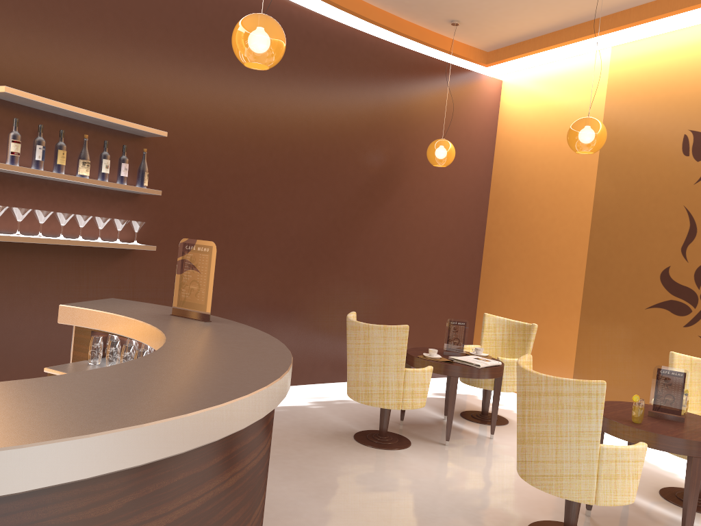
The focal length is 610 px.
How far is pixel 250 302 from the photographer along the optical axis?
18.7 feet

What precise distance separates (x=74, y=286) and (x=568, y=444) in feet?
11.3

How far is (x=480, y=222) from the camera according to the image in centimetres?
749

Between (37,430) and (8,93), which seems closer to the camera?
(37,430)

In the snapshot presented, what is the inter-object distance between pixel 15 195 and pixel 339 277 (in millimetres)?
3276

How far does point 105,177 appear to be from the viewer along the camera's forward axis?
4304 mm

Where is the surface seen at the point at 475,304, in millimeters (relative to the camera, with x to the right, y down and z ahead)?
(1554, 515, 7552)

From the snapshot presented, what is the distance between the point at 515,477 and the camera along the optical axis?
14.7 ft

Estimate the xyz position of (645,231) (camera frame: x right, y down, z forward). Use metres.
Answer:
(2.79, -0.30, 5.73)

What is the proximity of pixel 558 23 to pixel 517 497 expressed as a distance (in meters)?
4.54

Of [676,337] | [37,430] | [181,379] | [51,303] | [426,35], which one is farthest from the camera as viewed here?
[426,35]

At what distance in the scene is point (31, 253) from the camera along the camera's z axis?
405 cm

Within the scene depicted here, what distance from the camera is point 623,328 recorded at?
5.84 metres

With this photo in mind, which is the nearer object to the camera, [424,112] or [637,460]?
[637,460]

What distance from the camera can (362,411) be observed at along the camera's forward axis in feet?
19.2

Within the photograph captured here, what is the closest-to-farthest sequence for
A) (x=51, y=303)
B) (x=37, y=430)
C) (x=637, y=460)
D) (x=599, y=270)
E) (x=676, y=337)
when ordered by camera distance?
(x=37, y=430)
(x=637, y=460)
(x=51, y=303)
(x=676, y=337)
(x=599, y=270)

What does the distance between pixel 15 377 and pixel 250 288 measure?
216 cm

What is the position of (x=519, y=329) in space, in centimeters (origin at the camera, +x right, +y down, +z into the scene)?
(173, 68, 620)

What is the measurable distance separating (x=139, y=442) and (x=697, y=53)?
5.86m

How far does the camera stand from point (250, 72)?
17.9 ft

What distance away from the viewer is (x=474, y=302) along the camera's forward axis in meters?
7.54

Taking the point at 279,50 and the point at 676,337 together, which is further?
the point at 676,337

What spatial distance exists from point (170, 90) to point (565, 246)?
14.0ft
